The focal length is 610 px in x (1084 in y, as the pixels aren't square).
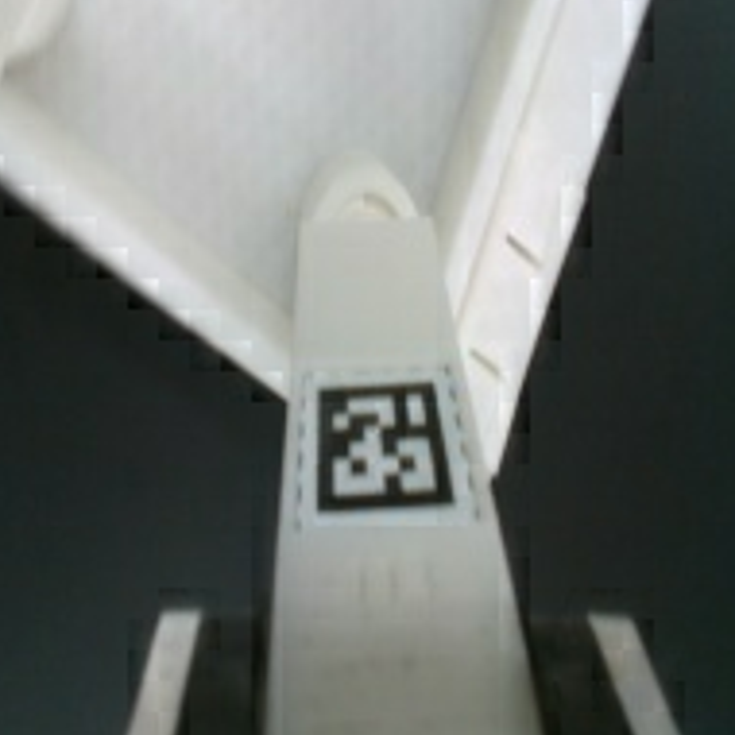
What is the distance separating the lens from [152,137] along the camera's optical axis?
0.170 m

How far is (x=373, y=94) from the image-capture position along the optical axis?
0.178 metres

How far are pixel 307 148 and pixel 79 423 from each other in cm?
8.3

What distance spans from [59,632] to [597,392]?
180mm

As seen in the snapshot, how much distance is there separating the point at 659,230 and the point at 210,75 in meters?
0.145

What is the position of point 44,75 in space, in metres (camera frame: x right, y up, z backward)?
(-0.087, 0.044, -0.162)

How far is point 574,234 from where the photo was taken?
0.652 ft

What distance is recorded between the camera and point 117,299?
177mm

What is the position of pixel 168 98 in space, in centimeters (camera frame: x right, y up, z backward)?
(-5.6, 4.2, -16.9)

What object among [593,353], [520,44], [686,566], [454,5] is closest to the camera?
[520,44]

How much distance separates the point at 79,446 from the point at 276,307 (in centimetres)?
6.4

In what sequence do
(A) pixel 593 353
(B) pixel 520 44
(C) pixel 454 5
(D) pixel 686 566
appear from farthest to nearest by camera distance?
1. (D) pixel 686 566
2. (A) pixel 593 353
3. (C) pixel 454 5
4. (B) pixel 520 44

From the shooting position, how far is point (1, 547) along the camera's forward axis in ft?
0.603

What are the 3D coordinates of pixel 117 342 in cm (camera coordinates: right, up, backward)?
(-7.4, 0.4, -18.0)

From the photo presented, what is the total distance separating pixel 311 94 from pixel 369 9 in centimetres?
2.2

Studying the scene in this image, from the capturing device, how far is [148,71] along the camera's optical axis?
0.167 metres

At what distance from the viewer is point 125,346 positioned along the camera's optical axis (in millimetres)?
180

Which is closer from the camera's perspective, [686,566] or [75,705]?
[75,705]

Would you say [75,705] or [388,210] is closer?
[388,210]

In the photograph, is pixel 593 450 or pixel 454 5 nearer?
pixel 454 5

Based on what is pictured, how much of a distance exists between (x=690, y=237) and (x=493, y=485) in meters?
0.080

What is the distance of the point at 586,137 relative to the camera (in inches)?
6.44

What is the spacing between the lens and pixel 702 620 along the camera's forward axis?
232 millimetres
